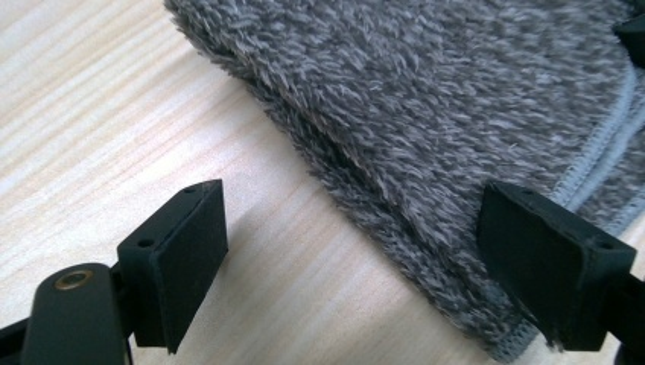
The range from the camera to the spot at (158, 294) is 6 centimeters.
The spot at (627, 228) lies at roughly 10 centimeters from the camera.
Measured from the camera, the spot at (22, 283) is 10 centimeters away.
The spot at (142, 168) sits 11 centimeters from the camera.
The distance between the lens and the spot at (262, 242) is 11 centimeters.
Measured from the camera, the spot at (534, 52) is 10 centimeters away.
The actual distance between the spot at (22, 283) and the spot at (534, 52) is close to 17 centimeters.
